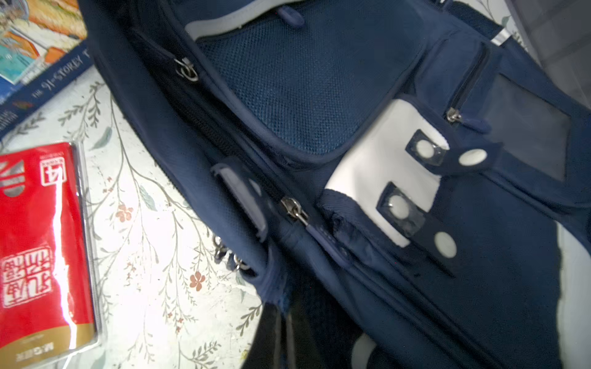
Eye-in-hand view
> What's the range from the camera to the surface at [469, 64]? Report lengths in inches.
7.5 in
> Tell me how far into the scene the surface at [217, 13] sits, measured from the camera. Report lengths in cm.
11.9 cm
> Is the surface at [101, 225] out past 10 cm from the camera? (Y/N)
Y
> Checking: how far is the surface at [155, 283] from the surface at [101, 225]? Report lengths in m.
0.069 m
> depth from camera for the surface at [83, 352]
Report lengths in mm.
165 mm
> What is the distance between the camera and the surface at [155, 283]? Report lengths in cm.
18.1 cm
